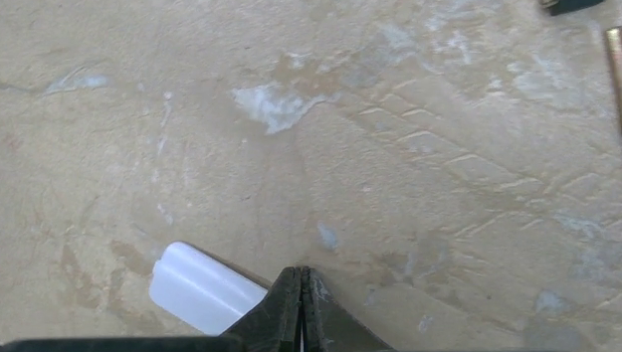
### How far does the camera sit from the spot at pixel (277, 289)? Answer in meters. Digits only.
0.115

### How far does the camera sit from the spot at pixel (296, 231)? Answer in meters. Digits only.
0.148

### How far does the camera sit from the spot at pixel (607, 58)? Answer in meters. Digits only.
0.126

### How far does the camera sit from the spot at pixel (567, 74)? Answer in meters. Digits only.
0.129

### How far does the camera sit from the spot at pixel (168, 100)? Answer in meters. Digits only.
0.147

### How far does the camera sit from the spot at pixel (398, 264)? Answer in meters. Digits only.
0.145

